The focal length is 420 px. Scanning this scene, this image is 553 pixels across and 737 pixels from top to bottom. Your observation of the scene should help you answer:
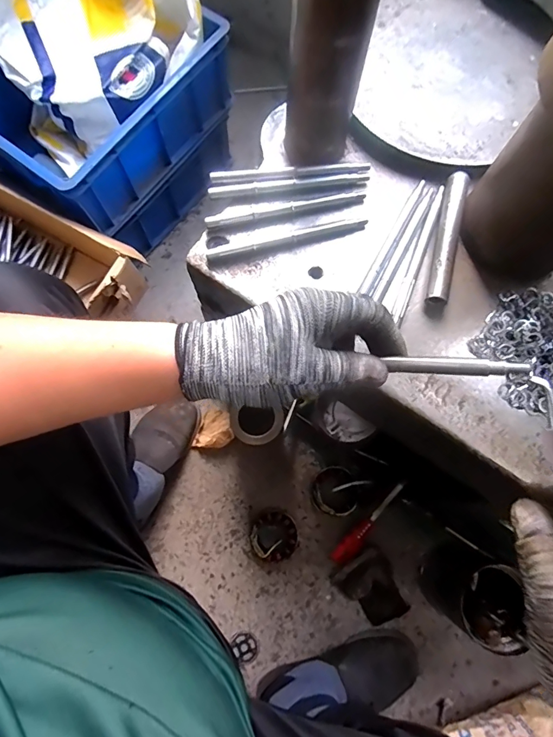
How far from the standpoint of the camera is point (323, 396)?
0.78 metres

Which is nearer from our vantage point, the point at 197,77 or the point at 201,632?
the point at 201,632

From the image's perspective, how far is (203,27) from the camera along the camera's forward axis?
25.92 inches

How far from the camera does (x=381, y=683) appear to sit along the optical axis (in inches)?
26.77

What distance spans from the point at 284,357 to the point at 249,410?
0.42 meters

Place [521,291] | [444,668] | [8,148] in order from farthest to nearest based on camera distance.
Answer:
[444,668], [8,148], [521,291]

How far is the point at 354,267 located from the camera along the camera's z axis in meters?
0.41

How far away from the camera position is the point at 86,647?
0.29 m

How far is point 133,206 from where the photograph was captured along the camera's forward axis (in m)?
0.75

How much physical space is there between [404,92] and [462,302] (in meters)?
0.23

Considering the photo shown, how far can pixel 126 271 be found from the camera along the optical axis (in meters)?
0.64

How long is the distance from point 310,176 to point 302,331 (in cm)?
23.0

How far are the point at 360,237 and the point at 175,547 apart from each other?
2.047 ft

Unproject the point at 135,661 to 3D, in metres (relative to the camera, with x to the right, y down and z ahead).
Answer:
(-0.101, 0.209, 0.297)

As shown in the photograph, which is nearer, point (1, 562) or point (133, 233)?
point (1, 562)

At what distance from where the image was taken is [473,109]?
43.6 cm

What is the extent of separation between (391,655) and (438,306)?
2.010ft

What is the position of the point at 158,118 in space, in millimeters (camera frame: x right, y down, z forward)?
(-191, -404, 673)

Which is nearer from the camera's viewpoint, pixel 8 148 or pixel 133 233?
pixel 8 148

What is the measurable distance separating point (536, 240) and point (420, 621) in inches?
27.02

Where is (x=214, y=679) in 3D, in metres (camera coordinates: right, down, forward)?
(-0.049, 0.250, 0.335)

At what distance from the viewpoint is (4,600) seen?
1.016 feet

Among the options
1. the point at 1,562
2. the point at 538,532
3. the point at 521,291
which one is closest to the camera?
the point at 538,532
